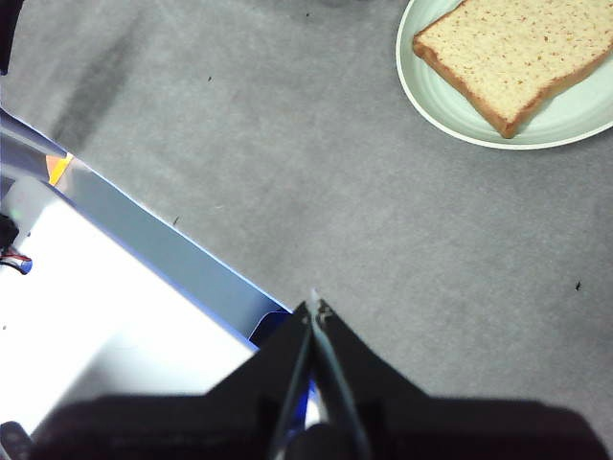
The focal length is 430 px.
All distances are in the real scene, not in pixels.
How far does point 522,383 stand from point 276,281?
19.8 centimetres

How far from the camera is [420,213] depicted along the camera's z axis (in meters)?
0.34

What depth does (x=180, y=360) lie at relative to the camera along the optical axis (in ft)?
1.28

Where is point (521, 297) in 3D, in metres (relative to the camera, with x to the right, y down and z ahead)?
(0.145, 0.048, 0.303)

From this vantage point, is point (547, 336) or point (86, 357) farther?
point (86, 357)

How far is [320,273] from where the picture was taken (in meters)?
0.36

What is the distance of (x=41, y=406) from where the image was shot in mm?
427

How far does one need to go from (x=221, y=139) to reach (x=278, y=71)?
0.286ft

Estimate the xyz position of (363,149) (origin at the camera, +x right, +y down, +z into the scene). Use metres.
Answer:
(0.043, -0.068, 0.375)

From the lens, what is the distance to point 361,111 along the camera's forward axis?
38.6cm

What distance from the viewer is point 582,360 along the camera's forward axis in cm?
28.1

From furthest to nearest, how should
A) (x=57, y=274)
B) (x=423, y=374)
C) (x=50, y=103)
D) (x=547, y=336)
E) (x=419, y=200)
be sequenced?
(x=50, y=103) → (x=57, y=274) → (x=419, y=200) → (x=423, y=374) → (x=547, y=336)

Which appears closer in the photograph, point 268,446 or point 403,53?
point 268,446

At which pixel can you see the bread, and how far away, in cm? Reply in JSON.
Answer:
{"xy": [512, 57], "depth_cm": 33.4}

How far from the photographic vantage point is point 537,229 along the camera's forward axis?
1.017 feet

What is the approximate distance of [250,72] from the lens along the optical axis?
437 millimetres

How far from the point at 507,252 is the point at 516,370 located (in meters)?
0.08

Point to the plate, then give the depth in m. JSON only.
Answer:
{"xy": [426, 91], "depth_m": 0.365}

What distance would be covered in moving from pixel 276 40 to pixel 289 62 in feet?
0.11
